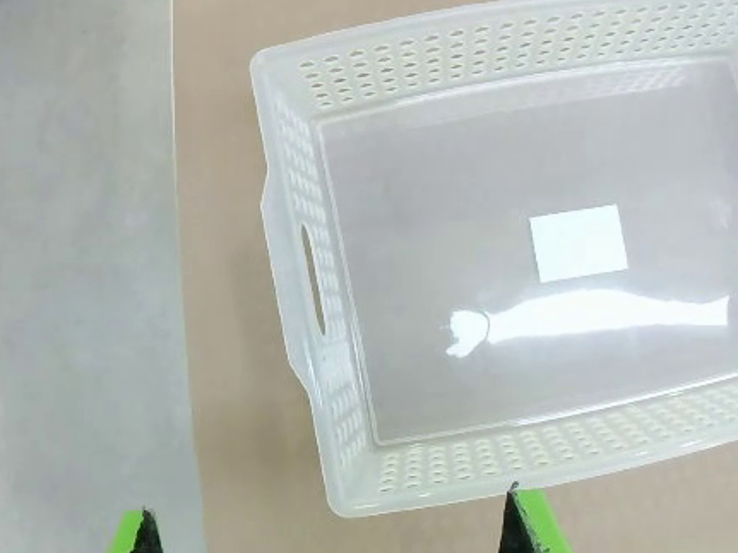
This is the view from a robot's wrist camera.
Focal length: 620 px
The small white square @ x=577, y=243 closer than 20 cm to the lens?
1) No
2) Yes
1
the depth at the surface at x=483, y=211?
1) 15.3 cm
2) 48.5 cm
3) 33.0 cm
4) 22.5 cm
3
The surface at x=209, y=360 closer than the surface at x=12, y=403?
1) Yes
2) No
1
